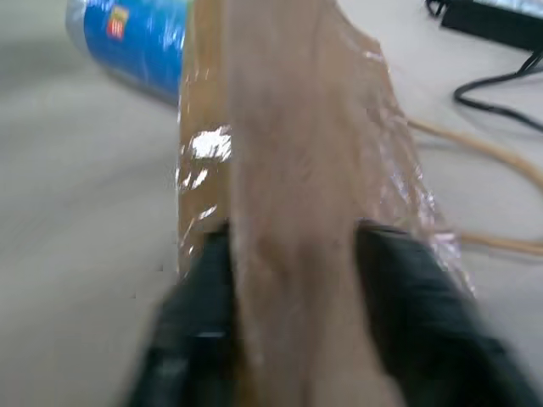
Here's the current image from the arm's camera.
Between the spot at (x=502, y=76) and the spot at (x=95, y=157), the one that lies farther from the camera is the spot at (x=502, y=76).
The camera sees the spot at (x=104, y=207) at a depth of 155 millimetres.
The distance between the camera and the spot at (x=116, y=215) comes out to 153 millimetres.
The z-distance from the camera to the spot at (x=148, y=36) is 173 millimetres.
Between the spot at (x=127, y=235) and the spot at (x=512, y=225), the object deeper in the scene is the spot at (x=512, y=225).
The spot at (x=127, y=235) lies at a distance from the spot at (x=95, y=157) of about 55 millimetres.
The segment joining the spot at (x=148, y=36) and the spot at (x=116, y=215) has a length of 95 millimetres.
